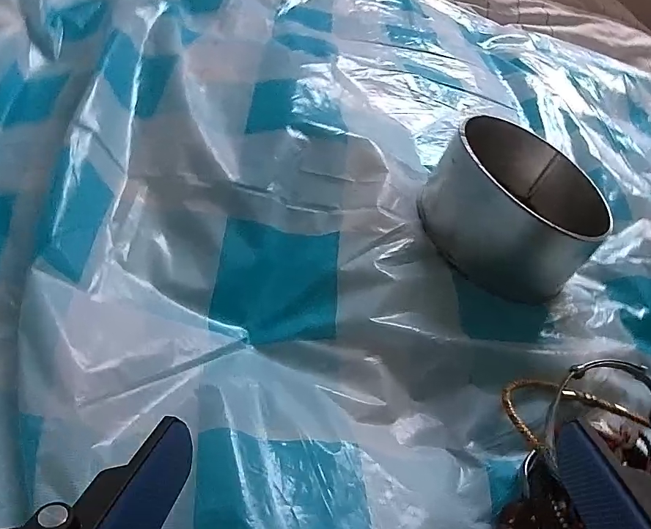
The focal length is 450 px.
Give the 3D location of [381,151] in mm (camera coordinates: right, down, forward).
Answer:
(31, -64, 251)

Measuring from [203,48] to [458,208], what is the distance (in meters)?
0.208

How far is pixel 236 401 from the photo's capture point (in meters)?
0.146

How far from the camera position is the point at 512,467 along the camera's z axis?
0.507 ft

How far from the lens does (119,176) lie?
0.191 m

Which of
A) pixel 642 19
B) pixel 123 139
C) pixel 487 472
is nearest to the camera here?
pixel 487 472

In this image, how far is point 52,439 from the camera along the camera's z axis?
4.30 inches

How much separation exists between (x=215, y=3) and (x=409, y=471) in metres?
0.421

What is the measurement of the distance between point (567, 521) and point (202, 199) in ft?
0.643

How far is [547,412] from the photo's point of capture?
17.0 cm

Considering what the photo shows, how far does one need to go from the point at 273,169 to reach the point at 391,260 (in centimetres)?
7.2

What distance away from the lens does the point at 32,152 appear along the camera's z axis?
20.5 cm

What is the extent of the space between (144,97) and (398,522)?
230 millimetres

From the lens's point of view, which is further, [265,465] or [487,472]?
[487,472]

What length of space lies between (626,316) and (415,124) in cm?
18.4

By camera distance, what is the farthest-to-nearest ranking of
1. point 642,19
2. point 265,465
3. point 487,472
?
point 642,19
point 487,472
point 265,465

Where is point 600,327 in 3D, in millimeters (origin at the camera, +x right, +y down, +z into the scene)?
(149, 33, 212)

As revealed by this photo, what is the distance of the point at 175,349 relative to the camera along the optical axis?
15.8 cm

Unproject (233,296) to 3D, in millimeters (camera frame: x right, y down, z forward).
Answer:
(-39, 13, 186)

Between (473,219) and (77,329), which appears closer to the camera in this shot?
(77,329)

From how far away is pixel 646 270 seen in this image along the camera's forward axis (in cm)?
24.0

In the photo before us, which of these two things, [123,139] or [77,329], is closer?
[77,329]

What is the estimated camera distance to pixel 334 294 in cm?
19.2
